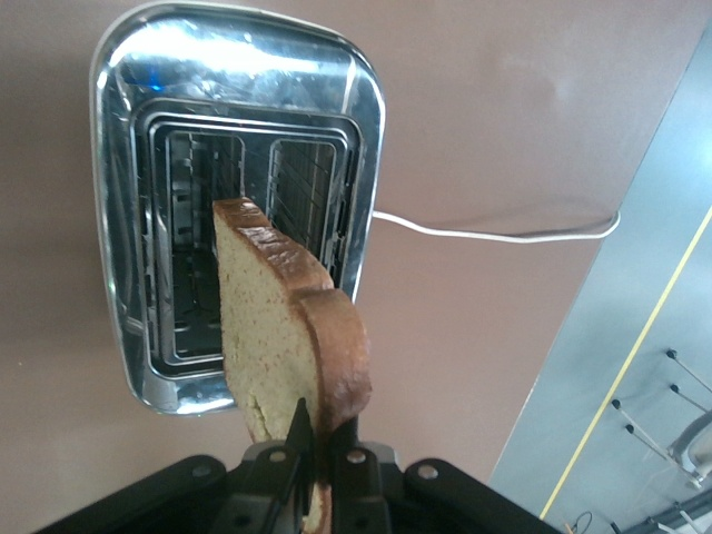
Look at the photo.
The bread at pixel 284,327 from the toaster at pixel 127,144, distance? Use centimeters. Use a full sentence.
From the bread at pixel 284,327 to the toaster at pixel 127,144 it is 12.8 centimeters.
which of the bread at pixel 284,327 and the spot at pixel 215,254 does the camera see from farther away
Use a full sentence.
Of the two, the bread at pixel 284,327 and the spot at pixel 215,254, the farther is the spot at pixel 215,254.
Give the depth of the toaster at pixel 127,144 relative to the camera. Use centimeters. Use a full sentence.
In this image, the depth of the toaster at pixel 127,144 is roughly 20.5 centimeters.
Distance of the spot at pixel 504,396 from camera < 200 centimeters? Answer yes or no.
yes
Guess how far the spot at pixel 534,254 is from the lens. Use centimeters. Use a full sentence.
Looking through the camera, the spot at pixel 534,254 is about 64.0 centimeters away.
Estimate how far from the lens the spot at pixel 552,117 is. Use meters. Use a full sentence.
Looking through the camera, the spot at pixel 552,117 is about 0.533 meters away.
